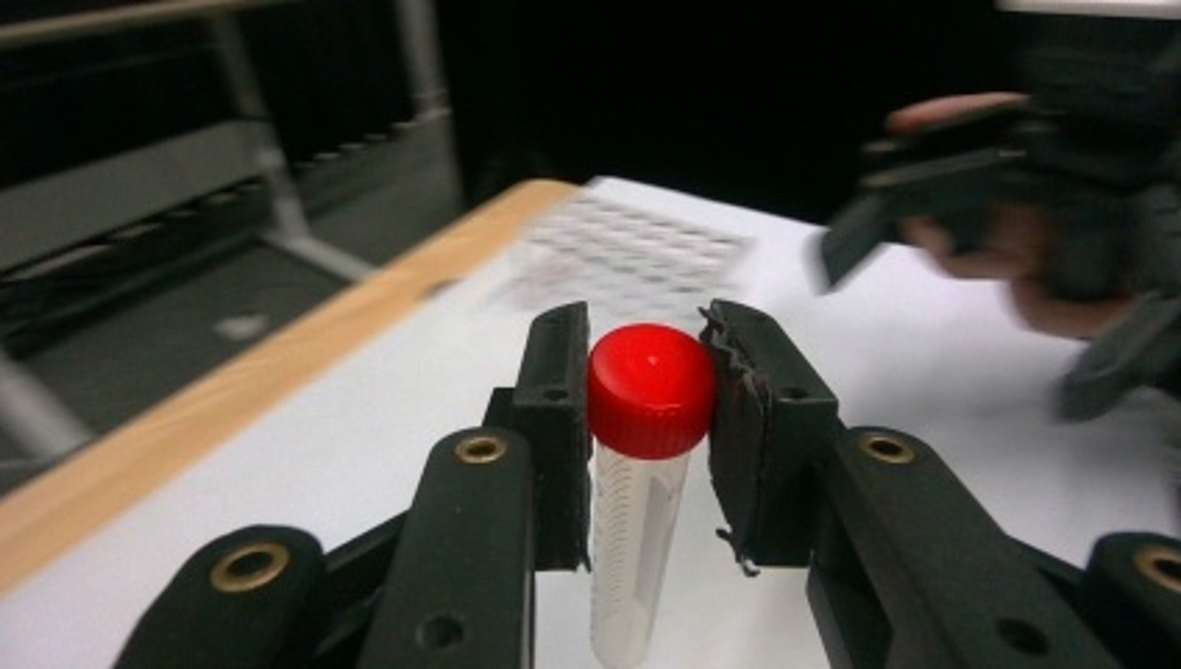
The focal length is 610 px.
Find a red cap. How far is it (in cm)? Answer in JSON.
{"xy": [650, 394], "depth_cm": 9.1}
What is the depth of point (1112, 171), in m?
0.20
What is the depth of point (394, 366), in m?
0.44
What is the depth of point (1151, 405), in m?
0.39
